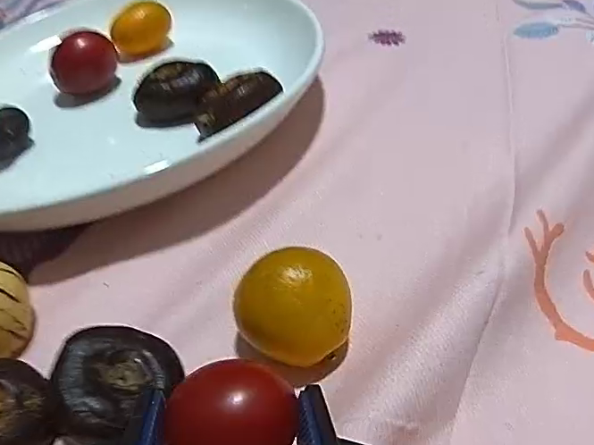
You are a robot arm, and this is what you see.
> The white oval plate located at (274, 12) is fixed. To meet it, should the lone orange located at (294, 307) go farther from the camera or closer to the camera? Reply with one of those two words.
Farther
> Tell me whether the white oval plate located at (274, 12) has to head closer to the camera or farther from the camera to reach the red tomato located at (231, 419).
Closer
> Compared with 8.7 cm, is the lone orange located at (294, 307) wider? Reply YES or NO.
NO
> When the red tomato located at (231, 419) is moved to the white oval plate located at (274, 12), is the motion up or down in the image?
Up
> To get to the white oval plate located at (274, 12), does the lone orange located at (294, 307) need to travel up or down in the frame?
Up
